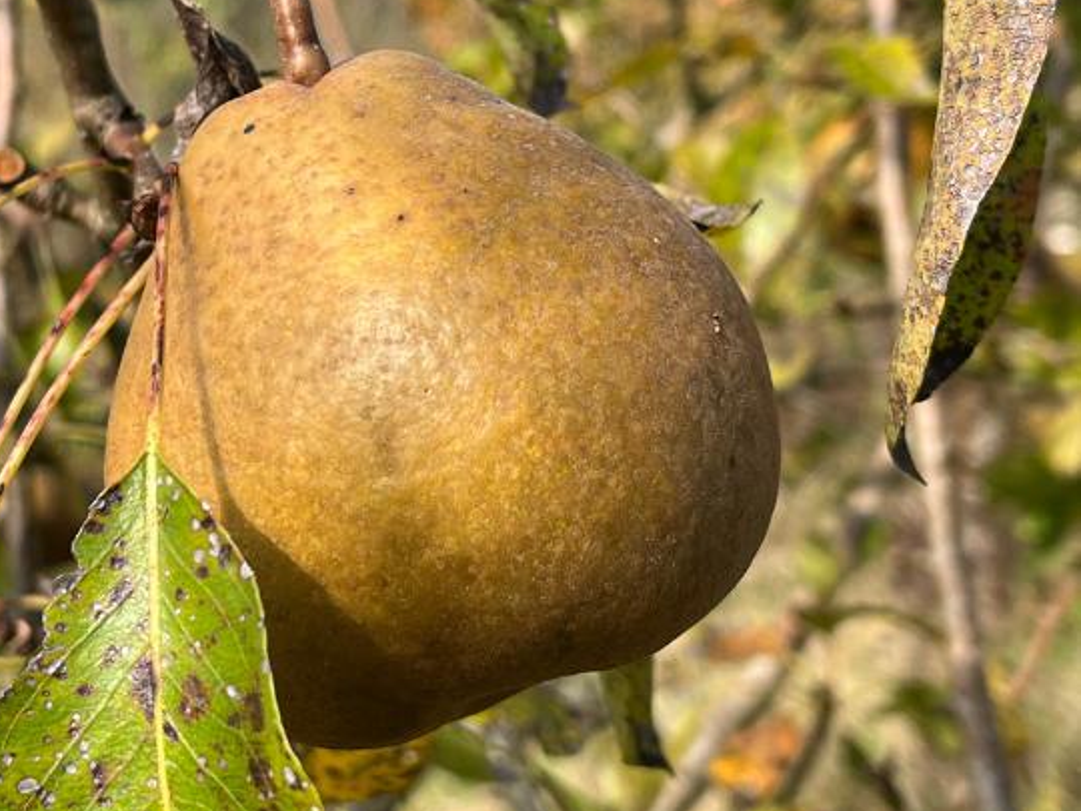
is the ripe brown pear located at column 449, row 395 thinner than 0.11 meters across
Answer: yes
The ripe brown pear located at column 449, row 395 from the leaf with dark spots located at column 969, row 75, distance?
Answer: roughly 0.061 meters
